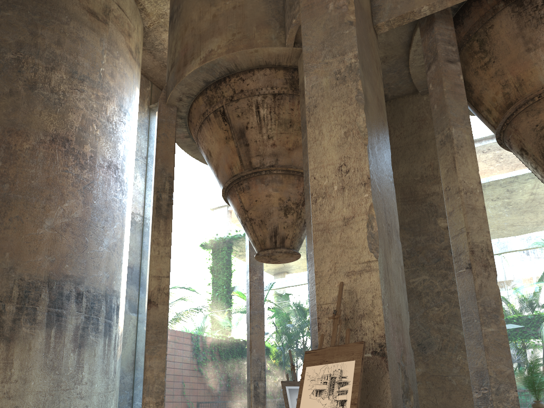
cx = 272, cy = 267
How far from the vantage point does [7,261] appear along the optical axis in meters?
8.35

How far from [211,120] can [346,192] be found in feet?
14.3

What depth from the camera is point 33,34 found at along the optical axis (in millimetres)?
9745

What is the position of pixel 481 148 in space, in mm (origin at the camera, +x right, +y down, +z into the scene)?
(17865, -10114, 39798)

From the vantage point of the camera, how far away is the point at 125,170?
36.6 feet

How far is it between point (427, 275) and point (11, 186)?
7.64 meters

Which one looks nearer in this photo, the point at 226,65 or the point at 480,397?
the point at 480,397

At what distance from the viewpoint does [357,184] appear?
14.8 feet

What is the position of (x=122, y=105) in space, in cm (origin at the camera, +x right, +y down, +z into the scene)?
(-360, -389, 1128)

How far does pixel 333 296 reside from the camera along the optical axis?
170 inches

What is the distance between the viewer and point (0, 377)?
7833mm

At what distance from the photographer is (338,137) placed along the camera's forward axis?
186 inches

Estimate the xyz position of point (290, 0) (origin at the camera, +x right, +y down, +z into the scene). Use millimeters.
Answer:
(280, -3948, 6921)

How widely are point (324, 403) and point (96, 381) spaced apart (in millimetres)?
6961

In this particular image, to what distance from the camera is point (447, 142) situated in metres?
5.72

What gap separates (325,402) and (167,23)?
42.2 ft

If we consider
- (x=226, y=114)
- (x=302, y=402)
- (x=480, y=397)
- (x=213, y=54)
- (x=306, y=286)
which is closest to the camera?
(x=302, y=402)

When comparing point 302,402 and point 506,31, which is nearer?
point 302,402

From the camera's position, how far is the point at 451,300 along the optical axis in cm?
727

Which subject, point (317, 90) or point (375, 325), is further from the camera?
point (317, 90)

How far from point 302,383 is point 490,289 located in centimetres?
257

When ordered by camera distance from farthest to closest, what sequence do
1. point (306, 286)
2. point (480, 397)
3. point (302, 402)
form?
1. point (306, 286)
2. point (480, 397)
3. point (302, 402)

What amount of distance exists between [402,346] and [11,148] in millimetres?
8212
